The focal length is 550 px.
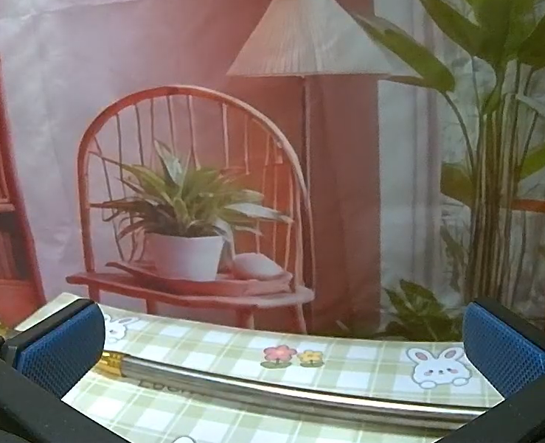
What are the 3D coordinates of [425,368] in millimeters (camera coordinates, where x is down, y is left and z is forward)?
(179, -182, 634)

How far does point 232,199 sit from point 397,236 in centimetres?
26.9

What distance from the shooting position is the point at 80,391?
627mm

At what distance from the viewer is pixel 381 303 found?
2.951 ft

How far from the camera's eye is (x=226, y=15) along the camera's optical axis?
0.78m

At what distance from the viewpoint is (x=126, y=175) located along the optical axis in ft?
2.99

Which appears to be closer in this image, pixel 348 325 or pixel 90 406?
pixel 90 406

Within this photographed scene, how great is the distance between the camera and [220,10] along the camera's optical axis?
2.557 ft

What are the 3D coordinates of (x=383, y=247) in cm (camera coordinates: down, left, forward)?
(4.2, -17.5, 86.4)

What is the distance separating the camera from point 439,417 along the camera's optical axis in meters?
0.52

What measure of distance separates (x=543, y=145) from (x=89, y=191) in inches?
29.61

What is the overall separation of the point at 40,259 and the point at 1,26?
44.7 centimetres

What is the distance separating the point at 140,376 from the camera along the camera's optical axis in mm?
643

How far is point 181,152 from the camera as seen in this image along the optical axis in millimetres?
875

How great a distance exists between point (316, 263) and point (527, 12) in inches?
20.18

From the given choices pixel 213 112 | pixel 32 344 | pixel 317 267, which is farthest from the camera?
pixel 317 267

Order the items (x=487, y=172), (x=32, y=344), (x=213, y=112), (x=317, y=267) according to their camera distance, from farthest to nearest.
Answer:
1. (x=317, y=267)
2. (x=213, y=112)
3. (x=487, y=172)
4. (x=32, y=344)

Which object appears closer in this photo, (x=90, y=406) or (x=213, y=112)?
(x=90, y=406)

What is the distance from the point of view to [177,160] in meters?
0.88

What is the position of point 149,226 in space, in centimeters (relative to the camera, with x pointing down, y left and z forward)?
(1.0, 21.2, 93.8)

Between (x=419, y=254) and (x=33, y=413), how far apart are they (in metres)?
0.83

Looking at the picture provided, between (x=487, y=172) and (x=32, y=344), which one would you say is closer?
(x=32, y=344)

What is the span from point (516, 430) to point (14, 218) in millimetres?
1070
